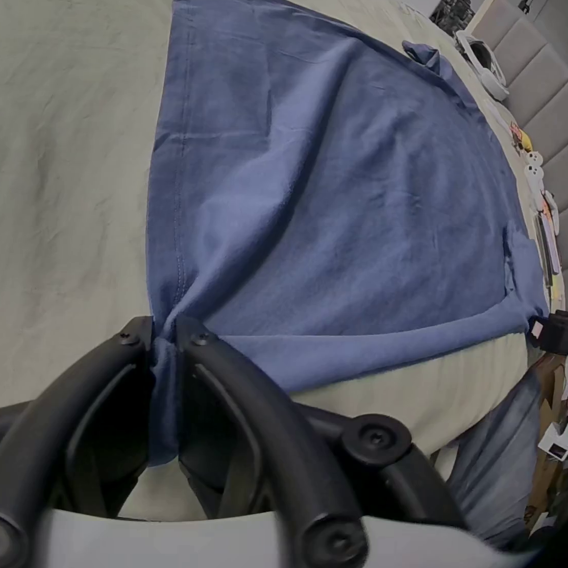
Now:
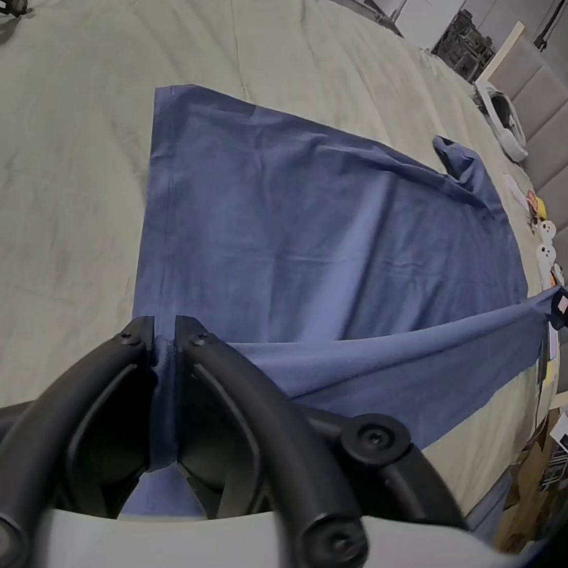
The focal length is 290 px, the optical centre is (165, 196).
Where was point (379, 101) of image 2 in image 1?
[351, 12]
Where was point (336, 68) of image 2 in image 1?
out of view
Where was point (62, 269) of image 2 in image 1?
[115, 40]
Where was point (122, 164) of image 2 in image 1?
[154, 2]
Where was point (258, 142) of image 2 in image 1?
[250, 4]
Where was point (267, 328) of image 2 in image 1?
[269, 83]
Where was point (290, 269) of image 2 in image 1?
[281, 61]
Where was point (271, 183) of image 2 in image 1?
[261, 23]
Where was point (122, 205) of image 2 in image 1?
[156, 17]
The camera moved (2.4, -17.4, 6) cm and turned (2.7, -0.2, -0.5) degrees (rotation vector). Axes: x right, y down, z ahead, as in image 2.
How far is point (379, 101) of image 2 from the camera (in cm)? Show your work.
Match in image 1: (351, 12)
Lens distortion: too large to triangulate
Depth ~ 35.0 cm
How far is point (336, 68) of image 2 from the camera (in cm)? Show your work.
Match in image 1: out of view, so can't triangulate
Depth ~ 37.0 cm
